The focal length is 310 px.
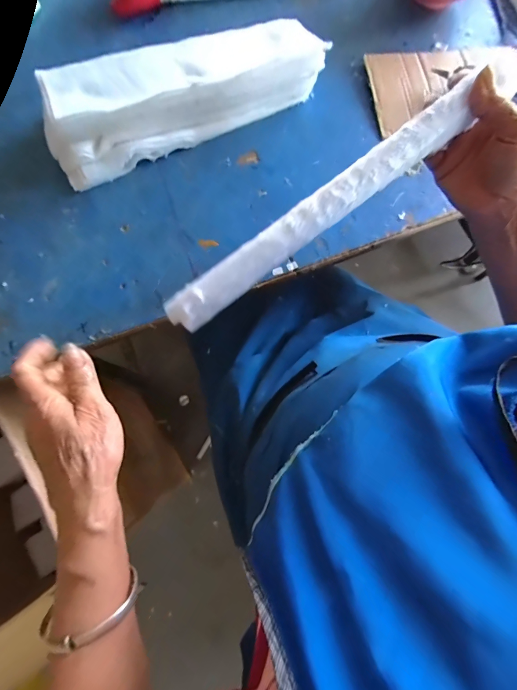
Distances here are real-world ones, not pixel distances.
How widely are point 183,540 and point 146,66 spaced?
1083mm

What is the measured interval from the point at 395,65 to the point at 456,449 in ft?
1.779

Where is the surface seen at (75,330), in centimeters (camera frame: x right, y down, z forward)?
(-19.9, -1.6, 33.7)

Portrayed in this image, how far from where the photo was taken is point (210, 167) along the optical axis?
0.402 m

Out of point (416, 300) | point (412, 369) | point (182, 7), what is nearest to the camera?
point (412, 369)

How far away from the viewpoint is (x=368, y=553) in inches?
5.25

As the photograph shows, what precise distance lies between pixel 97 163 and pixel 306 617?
1.560 feet

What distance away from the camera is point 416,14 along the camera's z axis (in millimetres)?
478

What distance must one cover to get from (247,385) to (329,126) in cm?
37.6

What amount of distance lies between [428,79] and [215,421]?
1.855 feet

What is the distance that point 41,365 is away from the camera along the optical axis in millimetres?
250

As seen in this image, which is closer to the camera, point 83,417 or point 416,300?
point 83,417

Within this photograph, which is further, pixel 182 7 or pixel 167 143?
pixel 182 7

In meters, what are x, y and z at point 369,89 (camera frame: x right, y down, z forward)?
(0.159, -0.364, 0.434)

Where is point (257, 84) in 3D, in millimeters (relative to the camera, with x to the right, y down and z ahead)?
(-1, -328, 384)

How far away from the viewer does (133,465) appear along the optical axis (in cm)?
56.4

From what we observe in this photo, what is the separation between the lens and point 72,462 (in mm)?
210

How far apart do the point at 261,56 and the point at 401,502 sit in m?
0.499

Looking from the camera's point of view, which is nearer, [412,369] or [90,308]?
[412,369]

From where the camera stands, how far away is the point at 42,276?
0.357m

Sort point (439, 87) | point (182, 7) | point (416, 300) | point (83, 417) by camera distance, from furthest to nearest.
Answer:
point (416, 300) → point (182, 7) → point (439, 87) → point (83, 417)

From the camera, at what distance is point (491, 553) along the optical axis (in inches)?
4.54

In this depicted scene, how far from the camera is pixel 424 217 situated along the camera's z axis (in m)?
0.386
